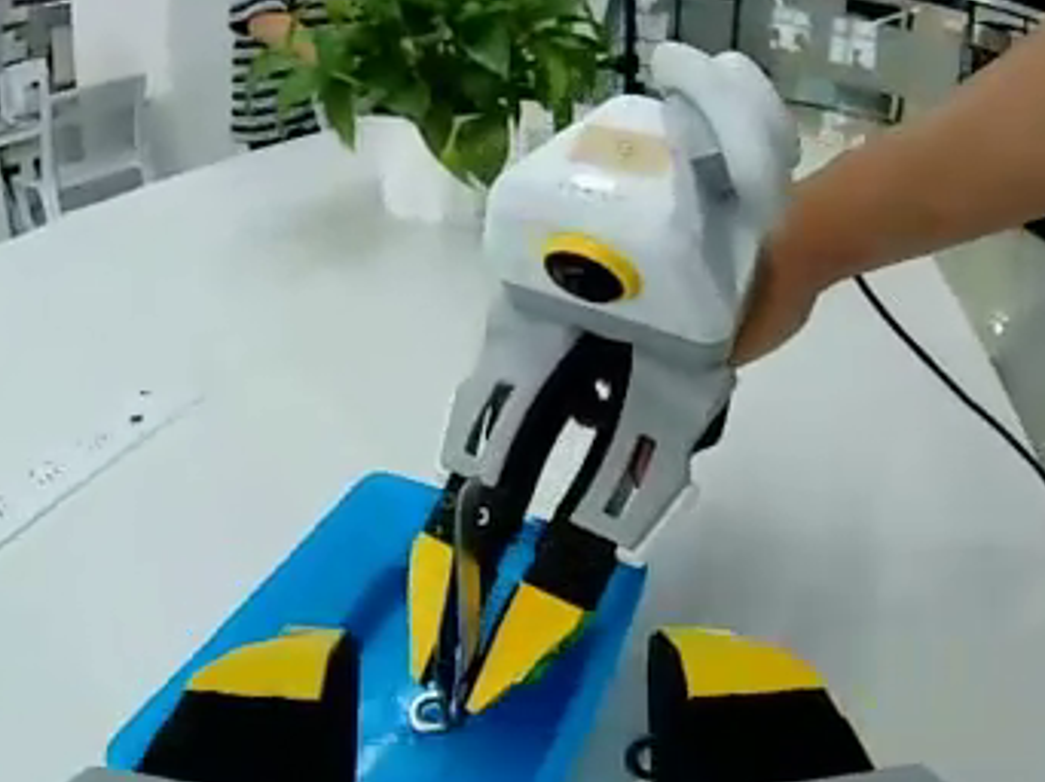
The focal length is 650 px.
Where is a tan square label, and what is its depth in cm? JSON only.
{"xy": [618, 151], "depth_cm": 15.3}
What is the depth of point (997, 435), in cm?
36.9
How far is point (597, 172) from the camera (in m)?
0.150
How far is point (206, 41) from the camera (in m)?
2.642
